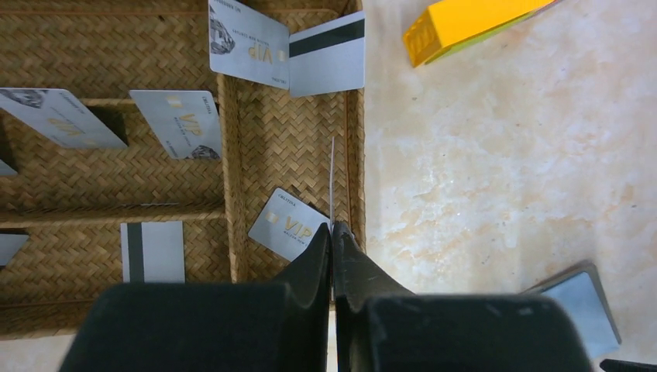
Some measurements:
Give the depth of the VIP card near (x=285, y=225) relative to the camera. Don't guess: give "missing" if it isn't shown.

About 12 inches.

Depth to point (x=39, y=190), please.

About 11 inches.

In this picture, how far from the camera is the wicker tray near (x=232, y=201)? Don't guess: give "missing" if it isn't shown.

About 10 inches.

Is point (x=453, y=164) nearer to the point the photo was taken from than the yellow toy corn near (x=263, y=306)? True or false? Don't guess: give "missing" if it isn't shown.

missing

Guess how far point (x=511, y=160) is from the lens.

About 13 inches.

